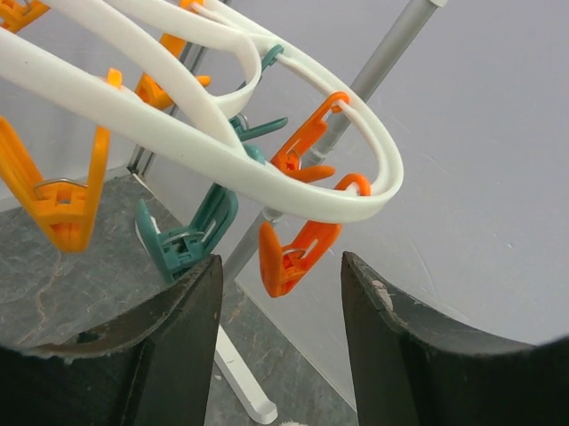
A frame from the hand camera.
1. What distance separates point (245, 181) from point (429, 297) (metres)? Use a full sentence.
Point (245, 181) and point (429, 297) sit about 0.513 metres from each other.
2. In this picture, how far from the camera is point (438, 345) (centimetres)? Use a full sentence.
The camera sees point (438, 345) at a depth of 6.3 centimetres.
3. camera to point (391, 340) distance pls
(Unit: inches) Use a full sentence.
Point (391, 340) has a depth from the camera of 3.0 inches.
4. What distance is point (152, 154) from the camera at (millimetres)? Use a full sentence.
The distance between the lens and point (152, 154) is 729 millimetres.
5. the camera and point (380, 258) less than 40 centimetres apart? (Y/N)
N
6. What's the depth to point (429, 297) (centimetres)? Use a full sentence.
From where the picture was taken, point (429, 297) is about 55.9 centimetres away.
